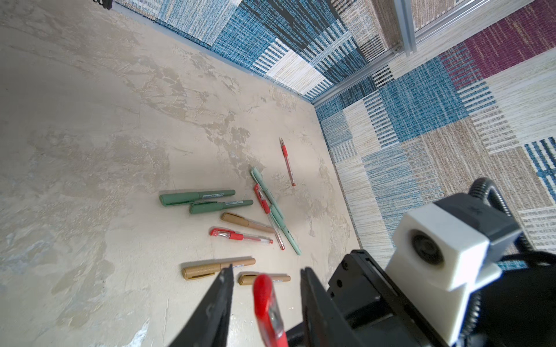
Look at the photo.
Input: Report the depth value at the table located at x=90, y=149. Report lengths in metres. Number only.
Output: 0.246
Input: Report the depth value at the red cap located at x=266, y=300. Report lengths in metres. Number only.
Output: 0.084
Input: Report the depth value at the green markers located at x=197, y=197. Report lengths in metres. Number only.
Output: 0.320
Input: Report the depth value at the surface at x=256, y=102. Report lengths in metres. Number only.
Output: 0.553
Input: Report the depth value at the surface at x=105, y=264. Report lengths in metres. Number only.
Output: 0.223
